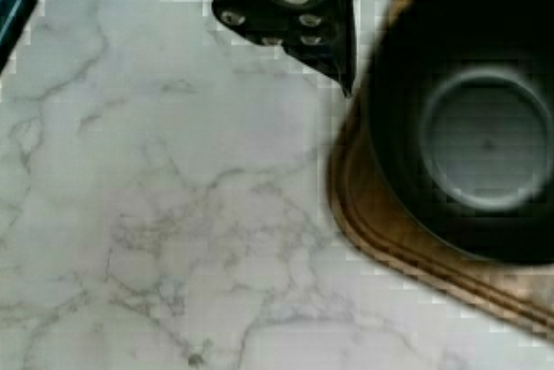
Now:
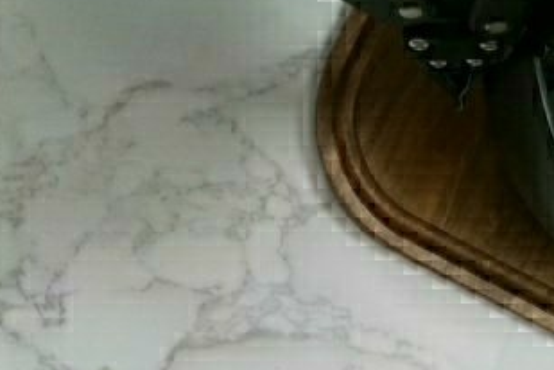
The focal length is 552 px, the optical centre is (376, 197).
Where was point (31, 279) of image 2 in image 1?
[165, 288]
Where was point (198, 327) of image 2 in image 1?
[262, 314]
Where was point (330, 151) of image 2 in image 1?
[335, 202]
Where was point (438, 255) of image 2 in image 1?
[404, 262]
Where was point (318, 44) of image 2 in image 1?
[327, 140]
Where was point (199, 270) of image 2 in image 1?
[262, 279]
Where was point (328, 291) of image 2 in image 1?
[340, 289]
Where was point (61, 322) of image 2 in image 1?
[183, 313]
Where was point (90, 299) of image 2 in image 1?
[199, 298]
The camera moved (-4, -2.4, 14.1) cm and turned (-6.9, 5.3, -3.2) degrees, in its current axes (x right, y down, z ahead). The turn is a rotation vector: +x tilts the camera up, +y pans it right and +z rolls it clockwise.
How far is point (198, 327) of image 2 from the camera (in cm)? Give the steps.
In image 1: (262, 314)
Lens distortion: small
Corrected for the turn = (262, 314) rotated by (6.9, -5.3, 3.2) degrees = (205, 240)
Disparity in y = 240 - 327 = -87 px
Pixels from centre = 240 - 197 = 43 px
Depth = (focal length * move down - pixels from centre * move ahead) / disparity = (552 * (-2.4) - 43 * 14.1) / (-87) = (-1324.8 - 606.3) / (-87) = -1931.1 / (-87) = 22.2 cm
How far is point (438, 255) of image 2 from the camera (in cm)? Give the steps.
In image 1: (404, 262)
Lens distortion: small
Corrected for the turn = (404, 262) rotated by (6.9, -5.3, 3.2) degrees = (351, 195)
Disparity in x = 351 - 438 = -87 px
Pixels from centre = 351 - 376 = -25 px
Depth = (focal length * move right - pixels from centre * move ahead) / disparity = (552 * (-4) - (-25) * 14.1) / (-87) = (-2208 - (-352.5)) / (-87) = -1855.5 / (-87) = 21.3 cm
